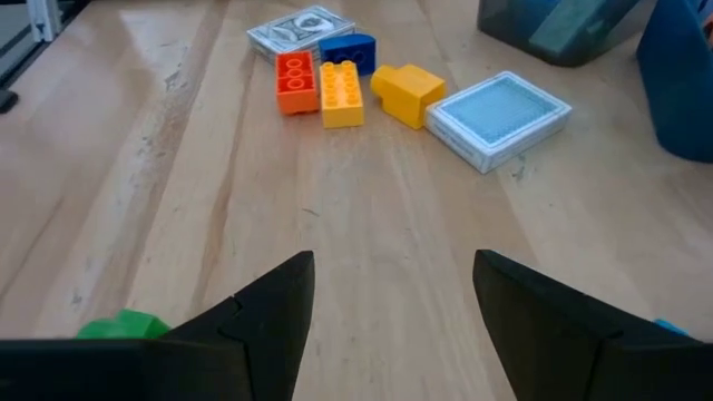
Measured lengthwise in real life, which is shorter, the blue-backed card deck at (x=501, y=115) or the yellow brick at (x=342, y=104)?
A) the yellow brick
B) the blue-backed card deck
A) the yellow brick
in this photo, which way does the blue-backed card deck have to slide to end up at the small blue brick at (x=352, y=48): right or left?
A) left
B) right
A) left
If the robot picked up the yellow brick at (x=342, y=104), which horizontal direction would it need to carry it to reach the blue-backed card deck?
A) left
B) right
B) right
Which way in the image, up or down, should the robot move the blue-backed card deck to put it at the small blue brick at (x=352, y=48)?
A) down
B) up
B) up
